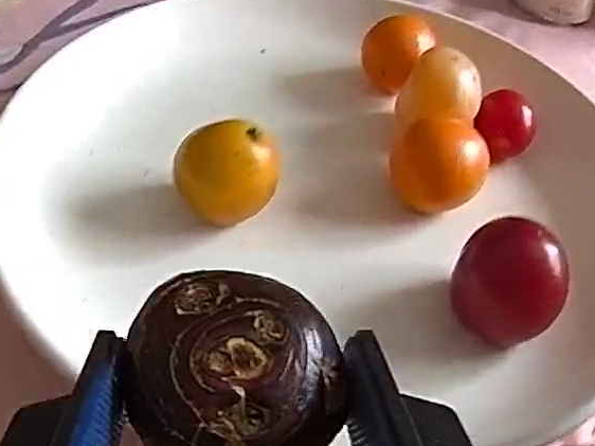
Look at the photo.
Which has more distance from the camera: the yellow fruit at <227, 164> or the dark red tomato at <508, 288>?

The yellow fruit, I'd say.

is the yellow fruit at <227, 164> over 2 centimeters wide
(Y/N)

Y

